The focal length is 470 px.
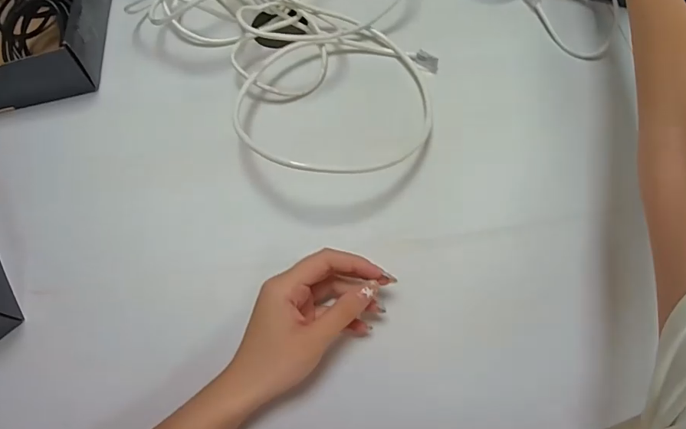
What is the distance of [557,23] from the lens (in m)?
0.452

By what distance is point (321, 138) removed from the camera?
39.9cm

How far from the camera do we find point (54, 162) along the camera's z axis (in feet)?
1.235

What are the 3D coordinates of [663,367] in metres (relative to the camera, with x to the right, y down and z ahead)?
(0.175, 0.097, 0.210)

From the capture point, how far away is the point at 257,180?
38.8 centimetres

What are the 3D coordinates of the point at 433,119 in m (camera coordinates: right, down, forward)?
(0.081, -0.084, 0.408)

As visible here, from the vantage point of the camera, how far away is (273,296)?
305mm

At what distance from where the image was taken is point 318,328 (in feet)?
0.982

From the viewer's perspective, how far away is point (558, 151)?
15.74 inches

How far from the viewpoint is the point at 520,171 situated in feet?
1.289

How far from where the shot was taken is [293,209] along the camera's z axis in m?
0.380
